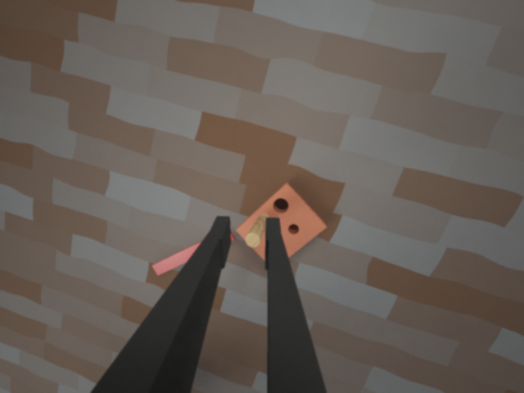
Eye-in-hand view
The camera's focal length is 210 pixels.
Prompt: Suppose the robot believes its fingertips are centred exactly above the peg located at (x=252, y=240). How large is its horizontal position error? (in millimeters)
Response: 23

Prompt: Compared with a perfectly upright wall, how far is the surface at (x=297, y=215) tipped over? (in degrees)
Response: 90

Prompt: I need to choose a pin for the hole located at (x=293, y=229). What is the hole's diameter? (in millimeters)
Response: 12

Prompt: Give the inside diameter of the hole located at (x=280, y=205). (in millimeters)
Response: 17

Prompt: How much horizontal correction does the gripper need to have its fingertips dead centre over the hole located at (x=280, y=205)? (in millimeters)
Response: 15

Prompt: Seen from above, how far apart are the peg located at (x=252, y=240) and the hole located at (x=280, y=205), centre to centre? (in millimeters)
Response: 24

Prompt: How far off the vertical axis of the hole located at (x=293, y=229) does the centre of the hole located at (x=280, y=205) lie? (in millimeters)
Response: 29

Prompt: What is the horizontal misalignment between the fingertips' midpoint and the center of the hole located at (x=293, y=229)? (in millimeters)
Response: 43

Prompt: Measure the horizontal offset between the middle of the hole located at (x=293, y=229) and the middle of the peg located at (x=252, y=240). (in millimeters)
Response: 34

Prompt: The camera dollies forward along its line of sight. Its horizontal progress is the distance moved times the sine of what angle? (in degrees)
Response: 13

